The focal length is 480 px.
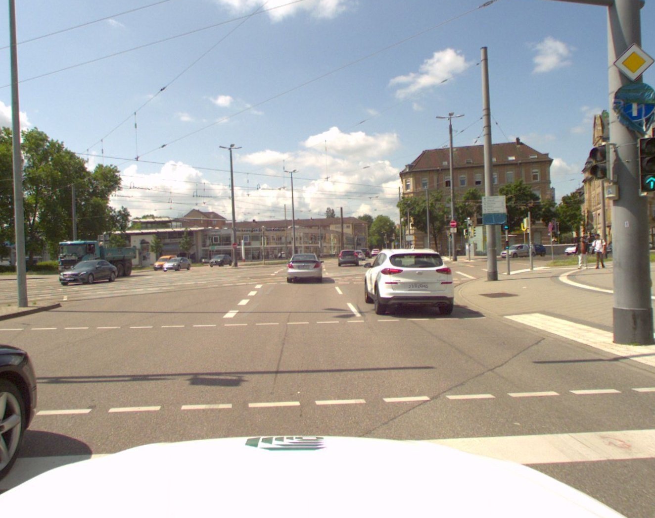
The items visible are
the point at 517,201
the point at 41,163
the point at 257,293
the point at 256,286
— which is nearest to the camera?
the point at 257,293

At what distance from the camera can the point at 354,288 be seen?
19730 millimetres

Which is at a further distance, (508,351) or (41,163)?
(41,163)

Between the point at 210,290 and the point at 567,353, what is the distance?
14605mm

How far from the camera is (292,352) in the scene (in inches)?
290

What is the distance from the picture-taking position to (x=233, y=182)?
54.3 metres

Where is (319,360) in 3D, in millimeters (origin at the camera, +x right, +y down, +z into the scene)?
(-147, 1436, 6918)

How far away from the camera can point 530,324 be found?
33.9 ft

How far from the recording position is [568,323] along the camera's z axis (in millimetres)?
10115

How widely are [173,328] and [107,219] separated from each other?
73083mm

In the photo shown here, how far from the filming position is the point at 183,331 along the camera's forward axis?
955 cm

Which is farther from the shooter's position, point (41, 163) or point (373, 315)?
point (41, 163)

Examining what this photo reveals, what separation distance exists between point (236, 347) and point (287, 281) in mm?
14888

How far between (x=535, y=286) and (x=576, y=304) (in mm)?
5156

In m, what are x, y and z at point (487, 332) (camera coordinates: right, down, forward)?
(2.97, 1.36, 9.46)

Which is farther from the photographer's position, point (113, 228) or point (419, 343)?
point (113, 228)

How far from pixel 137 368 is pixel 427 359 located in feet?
13.2

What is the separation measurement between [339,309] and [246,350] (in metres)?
5.96

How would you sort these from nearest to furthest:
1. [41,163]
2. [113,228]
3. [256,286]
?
[256,286]
[41,163]
[113,228]

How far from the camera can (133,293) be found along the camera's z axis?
18495 mm

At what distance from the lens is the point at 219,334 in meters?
9.25

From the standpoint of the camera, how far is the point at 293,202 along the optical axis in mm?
76203

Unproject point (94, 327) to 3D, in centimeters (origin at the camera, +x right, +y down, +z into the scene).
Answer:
(-509, 148, 996)
